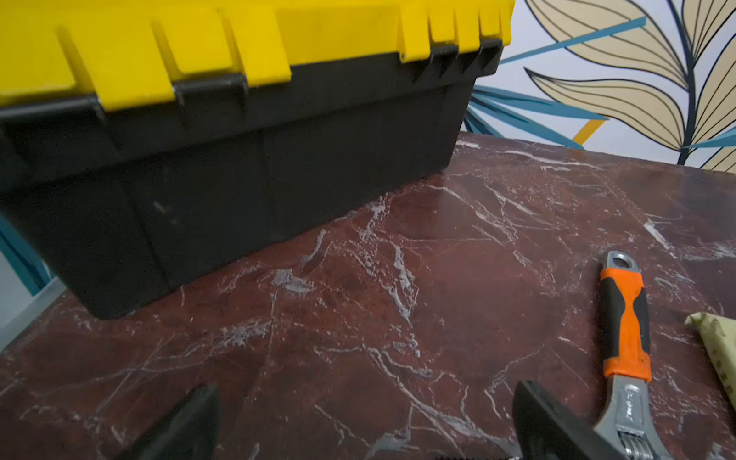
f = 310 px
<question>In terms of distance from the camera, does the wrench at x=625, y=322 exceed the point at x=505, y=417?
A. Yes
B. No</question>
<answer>A</answer>
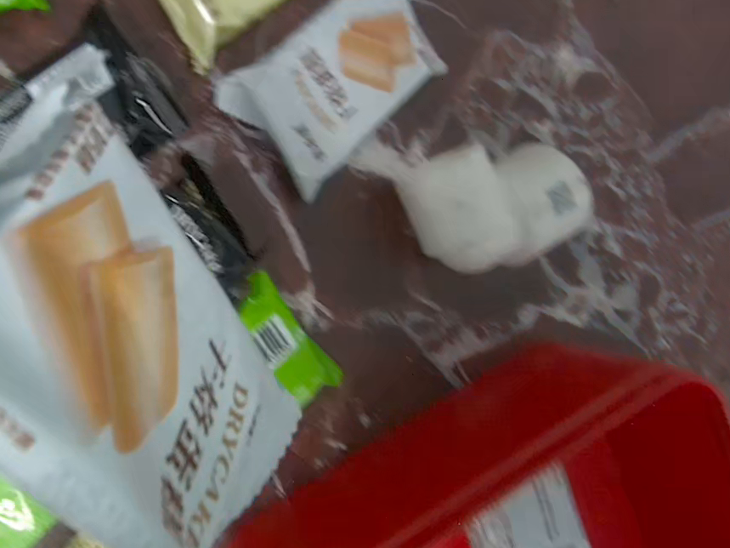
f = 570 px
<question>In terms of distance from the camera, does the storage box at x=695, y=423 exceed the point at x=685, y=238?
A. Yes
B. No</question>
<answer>B</answer>
